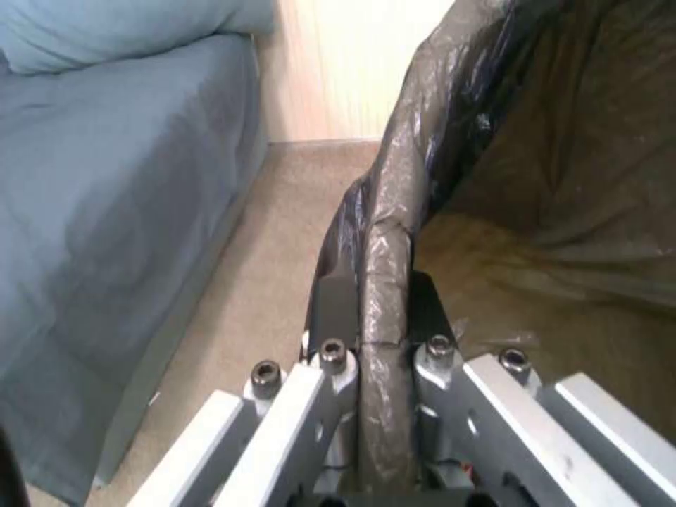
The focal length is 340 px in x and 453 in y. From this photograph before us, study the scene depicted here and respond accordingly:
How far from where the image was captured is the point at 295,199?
90.8 cm

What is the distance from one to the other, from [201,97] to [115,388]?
0.411m

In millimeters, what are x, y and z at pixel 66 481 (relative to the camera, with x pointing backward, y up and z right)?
(-415, -199, -324)

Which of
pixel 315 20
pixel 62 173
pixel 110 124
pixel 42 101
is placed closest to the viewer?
pixel 62 173

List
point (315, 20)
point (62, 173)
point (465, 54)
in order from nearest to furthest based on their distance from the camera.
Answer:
point (465, 54), point (62, 173), point (315, 20)

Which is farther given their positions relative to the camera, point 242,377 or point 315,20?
point 315,20

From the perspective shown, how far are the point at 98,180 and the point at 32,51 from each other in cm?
52.7

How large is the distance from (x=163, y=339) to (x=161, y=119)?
0.946 ft

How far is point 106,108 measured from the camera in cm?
63.1

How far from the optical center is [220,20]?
2.533 feet

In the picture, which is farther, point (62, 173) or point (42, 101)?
point (42, 101)

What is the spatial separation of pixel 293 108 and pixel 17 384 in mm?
787

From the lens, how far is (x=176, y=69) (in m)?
0.706

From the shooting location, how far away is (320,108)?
3.237ft

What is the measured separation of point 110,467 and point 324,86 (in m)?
0.789

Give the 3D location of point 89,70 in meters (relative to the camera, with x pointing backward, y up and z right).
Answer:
(-0.768, 0.316, -0.552)

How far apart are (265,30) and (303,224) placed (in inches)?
14.37

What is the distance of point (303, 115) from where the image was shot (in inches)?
39.58

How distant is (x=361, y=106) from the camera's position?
0.965 m

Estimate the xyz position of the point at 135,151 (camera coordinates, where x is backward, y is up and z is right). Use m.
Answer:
(-0.540, 0.125, -0.315)

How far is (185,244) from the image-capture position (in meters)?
0.621

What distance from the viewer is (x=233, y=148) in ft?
2.485

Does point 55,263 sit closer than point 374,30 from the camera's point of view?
Yes
